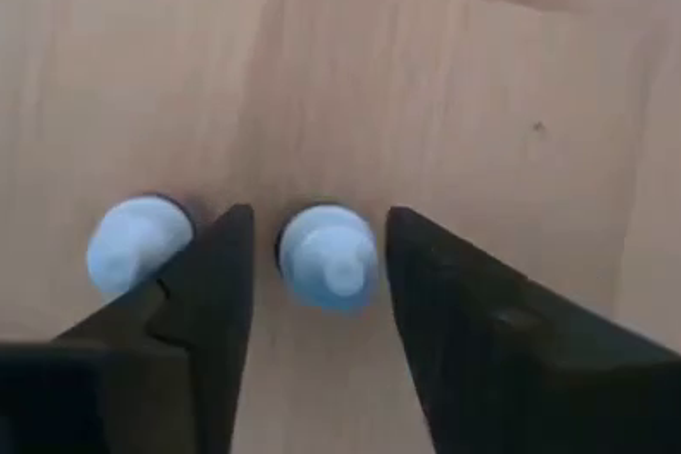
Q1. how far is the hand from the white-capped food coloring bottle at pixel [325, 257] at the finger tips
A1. Approximately 1.3 cm

